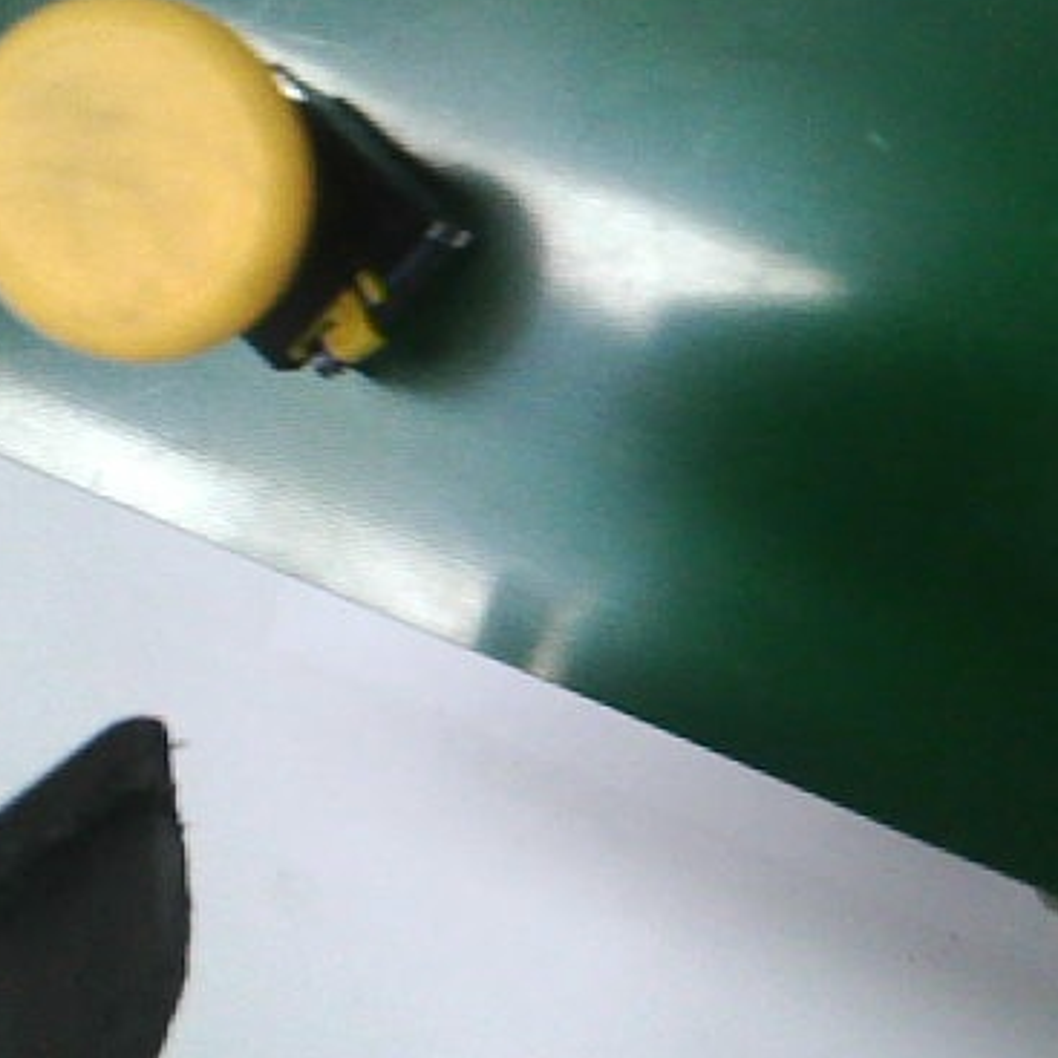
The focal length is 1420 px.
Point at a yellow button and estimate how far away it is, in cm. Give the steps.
Position in the image: (131, 157)
Edges: (5, 302), (256, 51)
Apparent size = sqrt((256 - 5)^2 + (302 - 51)^2) = 355 px
True size: about 3.9 cm
Depth = focal length * true size / apparent size = 1420 * 3.9 / 355 = 15.6 cm
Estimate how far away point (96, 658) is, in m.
0.30
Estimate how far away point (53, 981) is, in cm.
9.1
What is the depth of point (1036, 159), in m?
0.21
